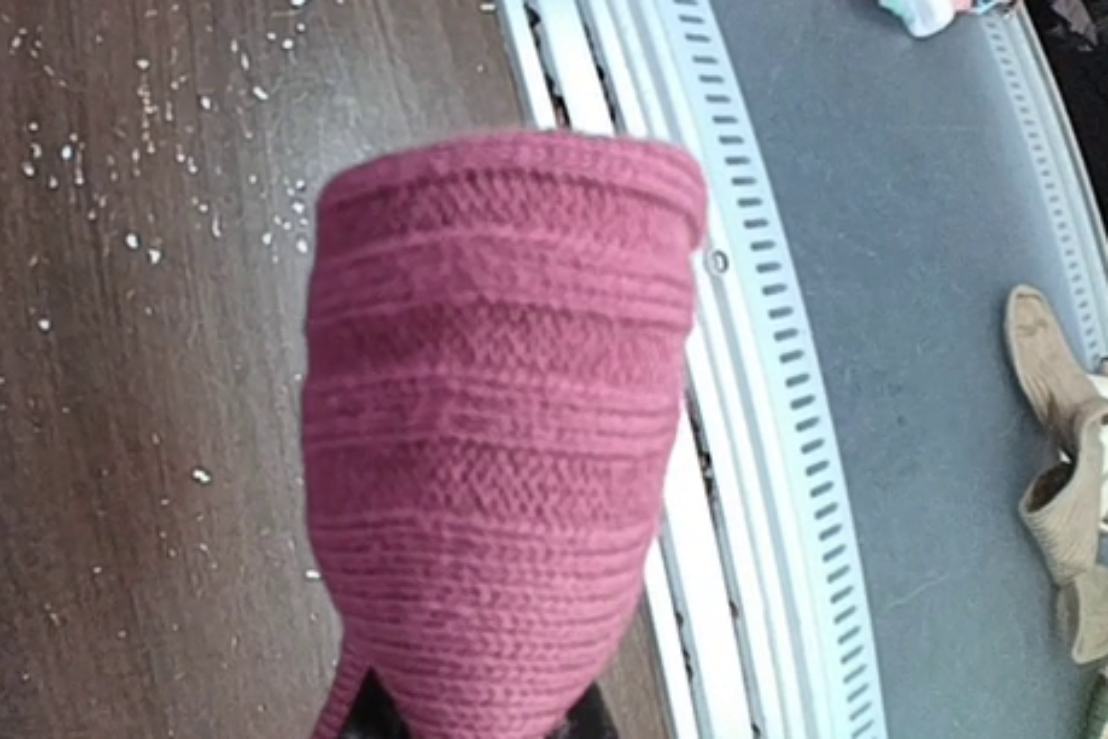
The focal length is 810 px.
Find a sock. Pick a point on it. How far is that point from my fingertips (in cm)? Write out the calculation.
Where the fingertips would meet: pixel (479, 672), depth ≈ 9.3 cm
Sock: pixel (505, 281), depth ≈ 7.0 cm
Forward = object depth - fingertip depth = 7.0 - 9.3 = -2.3 cm
Right of the fingertips ≈ 0.2 cm
Down from the fingertips ≈ -5.0 cm
Total distance = √(forward² + right² + down²) = √((-2.3)² + 0.2² + (-5.0)²) = 5.5 cm
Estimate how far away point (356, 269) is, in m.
0.076
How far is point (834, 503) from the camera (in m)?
0.355
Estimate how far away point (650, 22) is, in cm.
39.0
